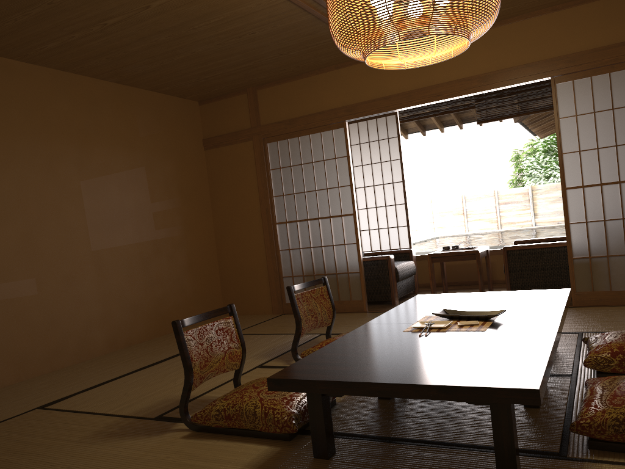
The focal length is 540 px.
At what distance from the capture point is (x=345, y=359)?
2260 mm

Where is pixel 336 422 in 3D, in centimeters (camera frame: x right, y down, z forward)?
(11, 83, 254)

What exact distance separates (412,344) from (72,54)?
3615 millimetres

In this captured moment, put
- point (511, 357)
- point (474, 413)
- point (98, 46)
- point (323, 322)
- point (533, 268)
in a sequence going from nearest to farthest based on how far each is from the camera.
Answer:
point (511, 357) < point (474, 413) < point (323, 322) < point (98, 46) < point (533, 268)

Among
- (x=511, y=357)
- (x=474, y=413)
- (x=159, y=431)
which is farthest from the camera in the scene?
(x=159, y=431)

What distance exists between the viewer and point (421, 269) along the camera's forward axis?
6.91 metres

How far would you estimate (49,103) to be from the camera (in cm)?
453

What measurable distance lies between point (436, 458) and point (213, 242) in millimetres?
4604

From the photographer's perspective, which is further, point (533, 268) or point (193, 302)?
point (193, 302)

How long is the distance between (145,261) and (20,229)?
1.31 m

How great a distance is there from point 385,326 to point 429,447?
0.81m

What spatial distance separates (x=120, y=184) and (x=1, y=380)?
2002 millimetres

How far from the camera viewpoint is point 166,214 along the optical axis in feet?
18.5

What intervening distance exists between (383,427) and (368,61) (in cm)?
173

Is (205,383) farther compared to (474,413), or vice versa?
(205,383)

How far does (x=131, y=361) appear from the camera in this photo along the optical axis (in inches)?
173

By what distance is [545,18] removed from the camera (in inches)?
177

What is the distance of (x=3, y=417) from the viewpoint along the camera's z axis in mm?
3233

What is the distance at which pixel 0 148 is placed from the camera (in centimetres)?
413

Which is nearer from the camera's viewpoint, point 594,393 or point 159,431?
point 594,393

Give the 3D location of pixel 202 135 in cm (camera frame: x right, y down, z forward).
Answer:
(-127, -127, 627)

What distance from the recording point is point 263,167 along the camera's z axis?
5.91 metres

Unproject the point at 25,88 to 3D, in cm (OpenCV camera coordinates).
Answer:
(-231, -126, 435)
